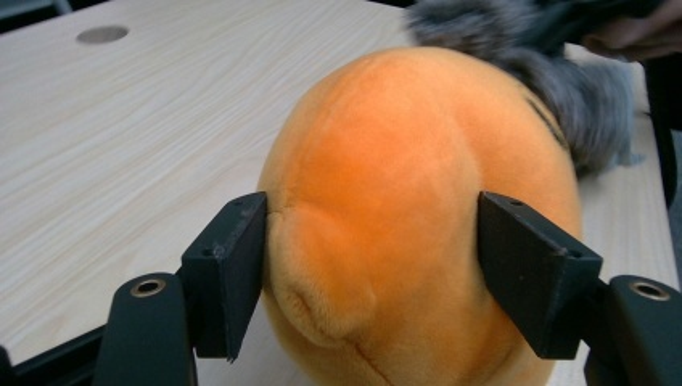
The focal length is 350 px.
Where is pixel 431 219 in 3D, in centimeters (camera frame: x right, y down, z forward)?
(2.1, 0.6, 8.2)

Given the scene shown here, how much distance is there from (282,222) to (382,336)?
0.035 meters

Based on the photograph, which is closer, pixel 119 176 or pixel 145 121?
pixel 119 176

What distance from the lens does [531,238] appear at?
0.071 m

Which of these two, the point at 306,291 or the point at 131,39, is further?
the point at 131,39

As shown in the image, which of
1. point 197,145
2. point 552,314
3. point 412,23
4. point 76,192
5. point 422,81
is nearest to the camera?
point 552,314

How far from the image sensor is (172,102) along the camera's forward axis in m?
0.284

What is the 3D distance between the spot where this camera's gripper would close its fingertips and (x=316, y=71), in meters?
0.246

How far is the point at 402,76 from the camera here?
0.091m

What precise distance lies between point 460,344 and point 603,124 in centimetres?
16.4

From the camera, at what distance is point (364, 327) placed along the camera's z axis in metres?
0.079

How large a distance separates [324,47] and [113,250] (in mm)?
273

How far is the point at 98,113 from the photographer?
271mm

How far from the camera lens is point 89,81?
30.5 cm

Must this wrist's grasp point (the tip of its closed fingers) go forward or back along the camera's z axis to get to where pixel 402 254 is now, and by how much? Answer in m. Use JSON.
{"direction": "back", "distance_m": 0.033}

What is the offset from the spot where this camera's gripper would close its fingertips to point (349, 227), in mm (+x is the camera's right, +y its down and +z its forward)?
(-8, 1, -31)

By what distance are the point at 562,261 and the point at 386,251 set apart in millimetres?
35

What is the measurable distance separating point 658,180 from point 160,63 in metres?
0.415

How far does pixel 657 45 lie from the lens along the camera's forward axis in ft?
0.606

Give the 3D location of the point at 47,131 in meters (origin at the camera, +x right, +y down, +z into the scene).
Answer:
(-0.216, -0.046, 0.255)

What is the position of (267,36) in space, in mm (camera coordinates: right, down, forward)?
(-79, -170, 376)

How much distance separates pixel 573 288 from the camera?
0.063 m

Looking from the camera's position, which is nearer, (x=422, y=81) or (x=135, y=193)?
(x=422, y=81)

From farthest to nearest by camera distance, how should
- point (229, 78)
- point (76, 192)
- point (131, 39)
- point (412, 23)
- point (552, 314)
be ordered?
point (131, 39)
point (229, 78)
point (76, 192)
point (412, 23)
point (552, 314)

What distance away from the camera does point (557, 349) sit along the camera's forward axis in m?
0.065

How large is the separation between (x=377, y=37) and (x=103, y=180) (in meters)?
0.296

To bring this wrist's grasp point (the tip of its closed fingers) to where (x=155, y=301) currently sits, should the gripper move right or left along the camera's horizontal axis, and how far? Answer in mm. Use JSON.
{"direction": "left", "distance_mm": 41}
